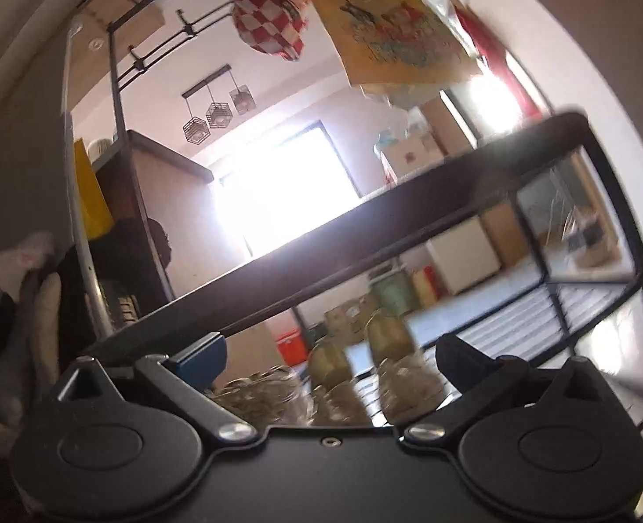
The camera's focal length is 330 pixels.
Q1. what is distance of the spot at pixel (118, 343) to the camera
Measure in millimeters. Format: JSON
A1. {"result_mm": 387}

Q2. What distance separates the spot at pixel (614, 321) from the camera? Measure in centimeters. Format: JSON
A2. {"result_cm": 62.2}

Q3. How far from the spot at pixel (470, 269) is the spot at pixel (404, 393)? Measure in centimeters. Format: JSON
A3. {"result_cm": 233.4}

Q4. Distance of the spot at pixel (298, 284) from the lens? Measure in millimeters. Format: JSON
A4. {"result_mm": 329}

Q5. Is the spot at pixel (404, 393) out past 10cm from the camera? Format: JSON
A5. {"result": true}

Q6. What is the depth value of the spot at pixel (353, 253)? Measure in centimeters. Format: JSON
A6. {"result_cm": 32.1}

